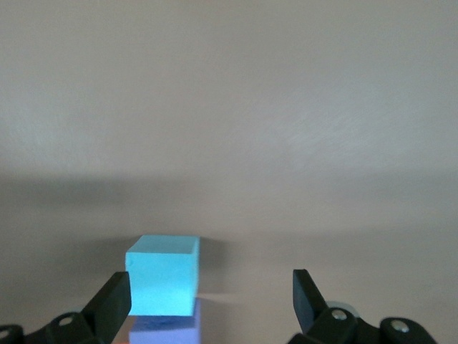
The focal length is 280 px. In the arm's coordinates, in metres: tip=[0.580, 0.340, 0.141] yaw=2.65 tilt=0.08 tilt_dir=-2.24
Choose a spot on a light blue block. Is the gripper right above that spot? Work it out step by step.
Light blue block: pixel (161, 261)
Going straight down, the gripper lands at: (218, 222)
Error right in the image ≈ -0.049 m
Error up in the image ≈ -0.021 m
Image right, in the arm's axes = (cos(yaw), sin(yaw)) = (cos(2.65), sin(2.65)) = (-0.882, 0.472)
Image up, in the arm's axes = (-sin(yaw), cos(yaw)) = (-0.472, -0.882)
Move = error right * image right + error up * image up = -0.049 * (-0.882, 0.472) + (-0.021) * (-0.472, -0.882) = (0.053, -0.005) m
New position = tip + move = (0.580, 0.340) + (0.053, -0.005) = (0.633, 0.335) m
Length of the move = sqrt(0.053^2 + (-0.005)^2) = 0.053 m
Lined up (within 0.02 m)? 0.053 >= 0.02, so no
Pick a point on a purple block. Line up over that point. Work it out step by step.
Purple block: pixel (150, 329)
Going straight down, the gripper lands at: (218, 222)
Error right in the image ≈ -0.063 m
Error up in the image ≈ -0.087 m
Image right, in the arm's axes = (cos(yaw), sin(yaw)) = (cos(2.65), sin(2.65)) = (-0.882, 0.472)
Image up, in the arm's axes = (-sin(yaw), cos(yaw)) = (-0.472, -0.882)
Move = error right * image right + error up * image up = -0.063 * (-0.882, 0.472) + (-0.087) * (-0.472, -0.882) = (0.097, 0.047) m
New position = tip + move = (0.580, 0.340) + (0.097, 0.047) = (0.677, 0.387) m
Length of the move = sqrt(0.097^2 + 0.047^2) = 0.108 m
Lined up before the move (within 0.02 m)? 0.108 >= 0.02, so no
